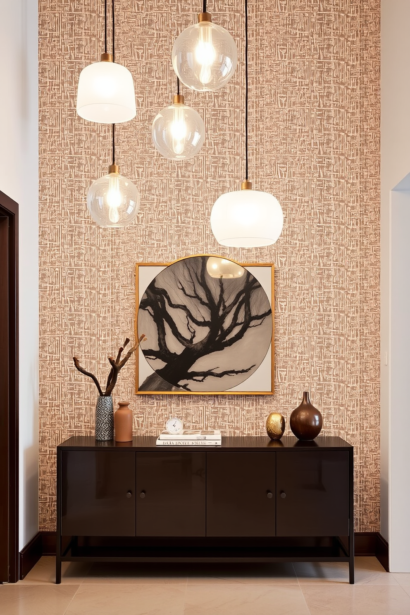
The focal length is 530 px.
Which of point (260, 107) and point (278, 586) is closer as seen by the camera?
point (278, 586)

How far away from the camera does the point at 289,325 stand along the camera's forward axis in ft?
11.0

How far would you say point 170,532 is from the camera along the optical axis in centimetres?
291

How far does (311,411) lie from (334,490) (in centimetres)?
44

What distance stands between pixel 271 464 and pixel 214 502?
373 mm

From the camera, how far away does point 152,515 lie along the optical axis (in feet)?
9.56

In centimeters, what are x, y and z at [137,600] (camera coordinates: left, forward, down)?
(34, 270, 148)

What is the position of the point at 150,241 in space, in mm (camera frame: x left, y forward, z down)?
(344, 3361, -412)

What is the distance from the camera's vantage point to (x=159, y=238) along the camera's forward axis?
3361mm

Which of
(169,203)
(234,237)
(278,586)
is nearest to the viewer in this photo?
(234,237)

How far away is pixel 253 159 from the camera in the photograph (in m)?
3.37

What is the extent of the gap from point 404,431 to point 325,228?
4.26 feet

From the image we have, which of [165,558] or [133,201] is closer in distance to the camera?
[133,201]

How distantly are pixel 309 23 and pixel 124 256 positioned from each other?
1.88 meters

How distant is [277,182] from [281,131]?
1.06 feet

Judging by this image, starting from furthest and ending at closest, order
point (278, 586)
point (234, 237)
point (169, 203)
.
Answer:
1. point (169, 203)
2. point (278, 586)
3. point (234, 237)

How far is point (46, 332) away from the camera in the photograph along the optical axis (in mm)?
3352

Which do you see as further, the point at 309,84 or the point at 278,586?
the point at 309,84

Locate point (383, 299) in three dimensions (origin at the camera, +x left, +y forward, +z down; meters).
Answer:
(-1.08, 3.25, -0.05)

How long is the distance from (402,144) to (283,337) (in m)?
1.30

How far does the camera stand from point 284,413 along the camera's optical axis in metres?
3.32

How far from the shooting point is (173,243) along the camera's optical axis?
11.0 feet

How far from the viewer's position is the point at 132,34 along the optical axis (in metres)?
3.39
